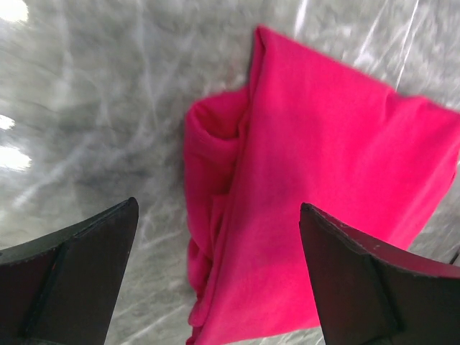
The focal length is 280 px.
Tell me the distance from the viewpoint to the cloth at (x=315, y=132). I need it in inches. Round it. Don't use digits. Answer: seven inches
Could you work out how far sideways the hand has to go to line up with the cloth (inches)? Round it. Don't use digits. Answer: two inches right
